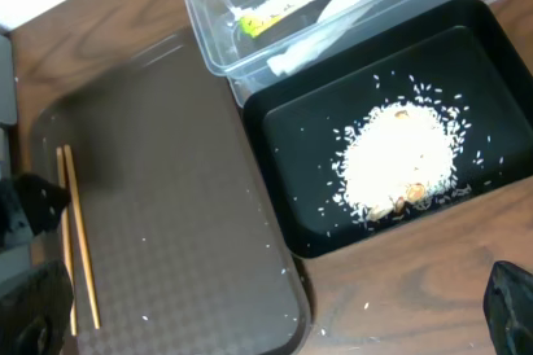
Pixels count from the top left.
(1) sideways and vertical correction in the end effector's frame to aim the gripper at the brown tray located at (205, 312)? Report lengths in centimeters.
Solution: left: 7.4cm / down: 28.6cm
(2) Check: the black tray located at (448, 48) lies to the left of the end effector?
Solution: nope
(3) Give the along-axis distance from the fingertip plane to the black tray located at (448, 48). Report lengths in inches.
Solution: around 14.8in
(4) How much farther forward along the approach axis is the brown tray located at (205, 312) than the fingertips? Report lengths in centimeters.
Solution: around 26.6cm
